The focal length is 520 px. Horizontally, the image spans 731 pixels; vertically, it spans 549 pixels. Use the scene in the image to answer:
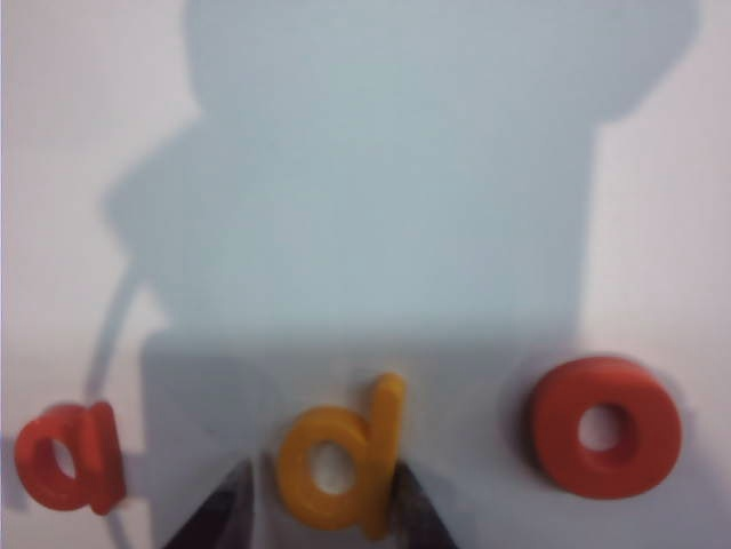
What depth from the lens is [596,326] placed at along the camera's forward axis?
89 millimetres

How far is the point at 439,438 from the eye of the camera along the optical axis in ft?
0.32

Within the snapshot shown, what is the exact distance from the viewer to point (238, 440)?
0.10 m

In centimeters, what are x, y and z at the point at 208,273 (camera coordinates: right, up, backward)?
(-3.0, 0.0, -9.7)

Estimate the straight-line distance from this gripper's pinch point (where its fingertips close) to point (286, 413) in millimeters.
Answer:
14

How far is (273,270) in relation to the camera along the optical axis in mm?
95

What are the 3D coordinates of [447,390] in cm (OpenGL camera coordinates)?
(1.4, -2.2, -9.5)

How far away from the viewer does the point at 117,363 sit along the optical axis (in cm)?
10.3

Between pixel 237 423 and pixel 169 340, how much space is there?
2.1cm

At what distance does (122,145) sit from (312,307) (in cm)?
4.4

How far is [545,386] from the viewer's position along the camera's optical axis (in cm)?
9.0

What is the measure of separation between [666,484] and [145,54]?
119 millimetres

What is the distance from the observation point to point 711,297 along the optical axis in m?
0.09

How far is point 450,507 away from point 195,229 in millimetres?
71

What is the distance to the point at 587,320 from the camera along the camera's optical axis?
0.09 m

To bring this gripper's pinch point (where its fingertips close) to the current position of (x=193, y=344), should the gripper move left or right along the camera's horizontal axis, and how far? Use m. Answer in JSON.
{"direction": "left", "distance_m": 0.025}

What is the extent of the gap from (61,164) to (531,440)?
0.10m

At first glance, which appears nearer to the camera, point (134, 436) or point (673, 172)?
point (673, 172)

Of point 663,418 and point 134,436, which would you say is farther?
point 134,436

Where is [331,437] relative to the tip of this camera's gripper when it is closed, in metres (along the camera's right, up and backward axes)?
(0.002, 0.007, 0.001)

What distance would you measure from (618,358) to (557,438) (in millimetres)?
17

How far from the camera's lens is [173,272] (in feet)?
0.32

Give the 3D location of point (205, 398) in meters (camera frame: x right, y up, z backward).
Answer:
(-0.033, -0.025, -0.103)
